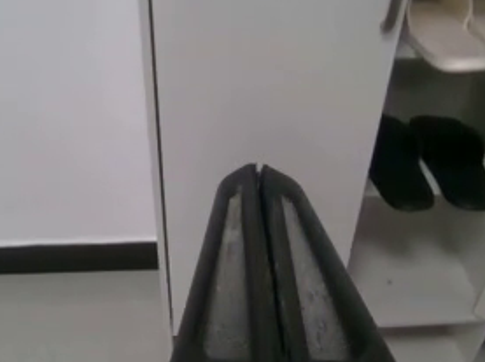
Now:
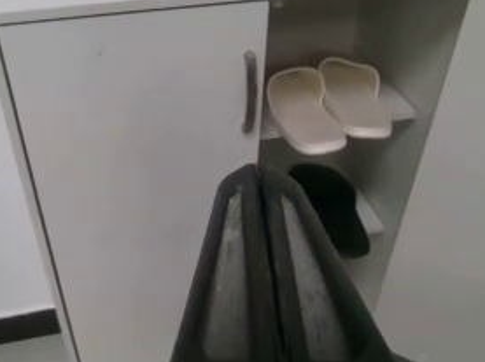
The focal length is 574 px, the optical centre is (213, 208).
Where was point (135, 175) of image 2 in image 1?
[261, 66]
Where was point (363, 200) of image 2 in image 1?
out of view
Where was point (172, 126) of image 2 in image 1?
[309, 13]
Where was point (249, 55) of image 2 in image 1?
out of view
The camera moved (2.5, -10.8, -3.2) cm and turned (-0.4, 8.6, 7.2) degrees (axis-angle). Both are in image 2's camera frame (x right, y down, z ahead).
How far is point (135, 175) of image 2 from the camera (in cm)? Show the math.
In image 1: (261, 66)
Lens distortion: small
Corrected for the turn = (261, 66) rotated by (0.4, -8.6, -7.2) degrees = (156, 62)
Disparity in y = 62 - 175 = -113 px
Pixels from centre = 62 - 208 = -146 px
Depth = (focal length * move down - pixels from centre * move ahead) / disparity = (574 * (-10.8) - (-146) * (-3.2)) / (-113) = (-6199.2 - 467.2) / (-113) = -6666.4 / (-113) = 59.0 cm
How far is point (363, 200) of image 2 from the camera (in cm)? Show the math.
In image 1: out of view, so can't triangulate
Depth: about 90.8 cm
